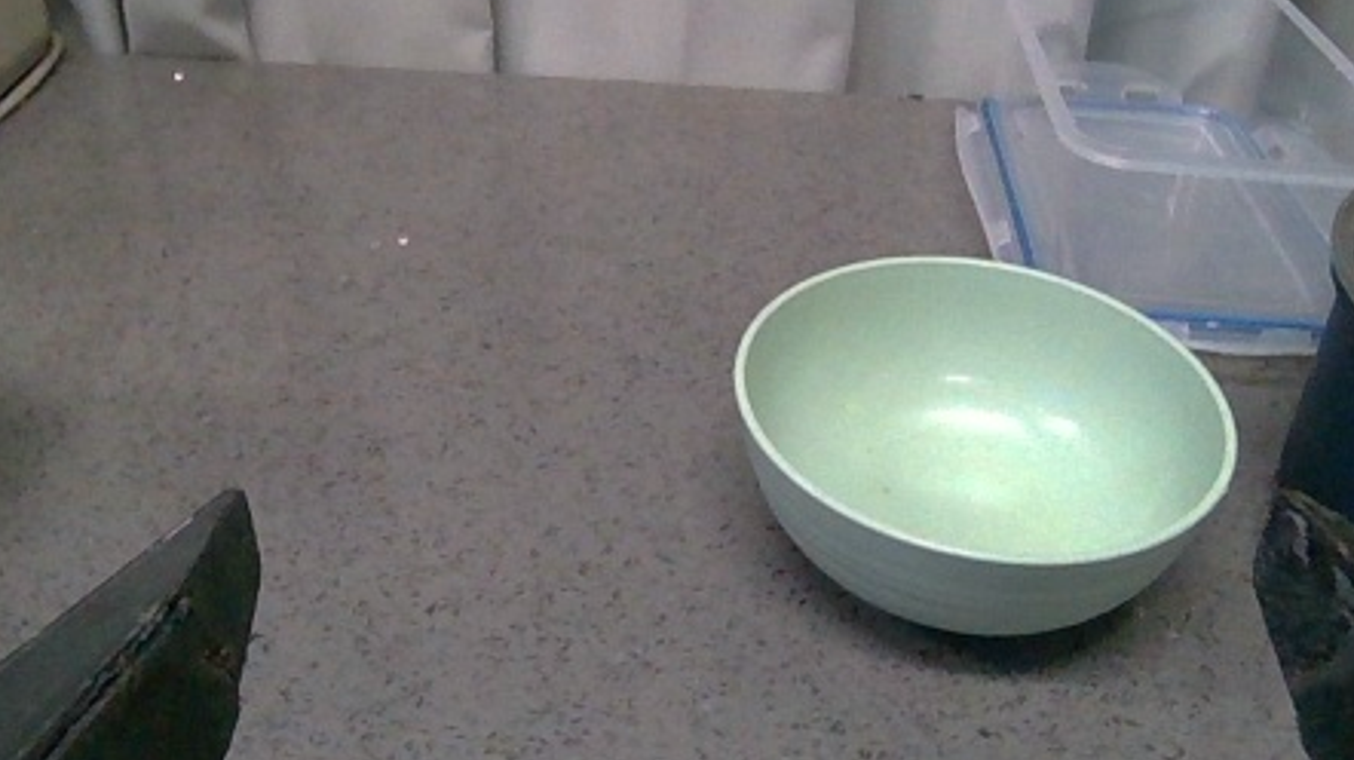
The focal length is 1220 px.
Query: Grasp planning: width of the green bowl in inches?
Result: roughly 5.0 inches
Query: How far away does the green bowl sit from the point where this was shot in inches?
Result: roughly 15.5 inches
